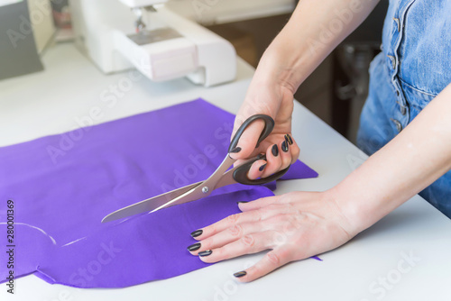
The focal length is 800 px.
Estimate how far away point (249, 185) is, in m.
0.885
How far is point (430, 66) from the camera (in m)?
0.880
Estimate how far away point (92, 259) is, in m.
0.797
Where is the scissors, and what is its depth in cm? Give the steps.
Location: (210, 181)
Edges: (102, 221), (273, 127)
Size in the image = sqrt((273 - 102)**2 + (221 - 127)**2) = 195 px
Actual size ~ 21.0 cm
Depth = focal length * actual size / size in the image = 800 * 21.0 / 195 = 86.2 cm
